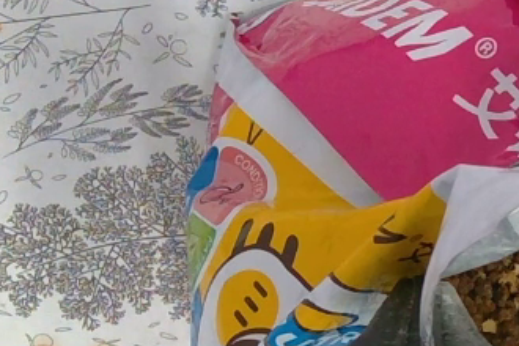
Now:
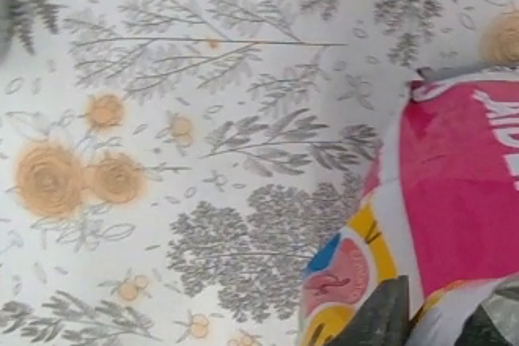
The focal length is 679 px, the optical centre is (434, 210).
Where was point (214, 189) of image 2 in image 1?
[30, 187]
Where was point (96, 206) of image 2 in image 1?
out of view
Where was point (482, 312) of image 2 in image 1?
moved
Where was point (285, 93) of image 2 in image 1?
[92, 66]
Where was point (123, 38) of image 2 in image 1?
out of view
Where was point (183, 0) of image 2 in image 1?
out of view
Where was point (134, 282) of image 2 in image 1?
out of view
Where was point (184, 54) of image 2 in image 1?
out of view
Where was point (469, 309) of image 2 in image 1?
moved
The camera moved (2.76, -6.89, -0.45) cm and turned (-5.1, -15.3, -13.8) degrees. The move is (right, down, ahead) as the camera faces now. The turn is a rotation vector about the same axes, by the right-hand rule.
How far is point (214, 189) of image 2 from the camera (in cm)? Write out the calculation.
Match in image 1: (30, 187)
Lens distortion: small
With the camera's turn undone = (30, 187) rotated by (5.1, 15.3, 13.8) degrees = (263, 66)
Parallax in y = 66 - 189 = -123 px
Pixels from centre = 66 - 210 = -144 px
Depth = (focal length * move down - pixels from centre * move ahead) / parallax = (679 * (-6.89) - (-144) * (-0.45)) / (-123) = (-4678.31 - 64.8) / (-123) = -4743.11 / (-123) = 38.6 cm
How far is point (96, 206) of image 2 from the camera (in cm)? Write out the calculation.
Match in image 1: out of view, so can't triangulate
Depth by eye ≈ 39.3 cm
